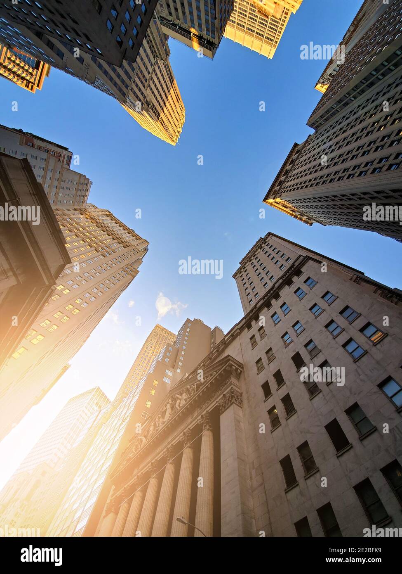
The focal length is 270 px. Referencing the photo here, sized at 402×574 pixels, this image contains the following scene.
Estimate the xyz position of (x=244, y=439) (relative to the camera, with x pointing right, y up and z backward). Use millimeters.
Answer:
(4791, -16813, -30312)

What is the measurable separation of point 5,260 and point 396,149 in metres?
55.6

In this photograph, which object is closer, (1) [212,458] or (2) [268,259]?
(1) [212,458]

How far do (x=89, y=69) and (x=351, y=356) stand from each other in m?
77.6

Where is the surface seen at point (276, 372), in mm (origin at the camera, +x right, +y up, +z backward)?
(8841, -9922, -31922)

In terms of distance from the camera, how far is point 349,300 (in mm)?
29000

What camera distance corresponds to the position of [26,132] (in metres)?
53.1

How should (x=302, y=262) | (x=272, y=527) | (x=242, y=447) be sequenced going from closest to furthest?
(x=272, y=527) → (x=242, y=447) → (x=302, y=262)

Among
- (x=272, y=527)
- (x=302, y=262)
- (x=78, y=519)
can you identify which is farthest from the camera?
(x=78, y=519)

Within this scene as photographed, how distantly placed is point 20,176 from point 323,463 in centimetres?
3247

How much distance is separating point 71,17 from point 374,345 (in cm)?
4884

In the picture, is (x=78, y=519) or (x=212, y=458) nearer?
(x=212, y=458)

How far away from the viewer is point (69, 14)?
32406 millimetres

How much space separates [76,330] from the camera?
78.4 m

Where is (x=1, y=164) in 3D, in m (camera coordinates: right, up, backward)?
(-14.62, 8.94, -20.11)

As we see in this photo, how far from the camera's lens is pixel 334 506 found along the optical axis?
1777 centimetres

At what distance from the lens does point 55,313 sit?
65875 mm

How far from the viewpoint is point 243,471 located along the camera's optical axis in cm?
2653

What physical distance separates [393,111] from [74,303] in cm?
8022

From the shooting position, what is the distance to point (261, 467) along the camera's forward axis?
25891 mm

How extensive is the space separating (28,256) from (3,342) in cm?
1100

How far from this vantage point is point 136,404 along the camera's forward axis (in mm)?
74000

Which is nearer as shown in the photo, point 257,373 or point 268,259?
point 257,373
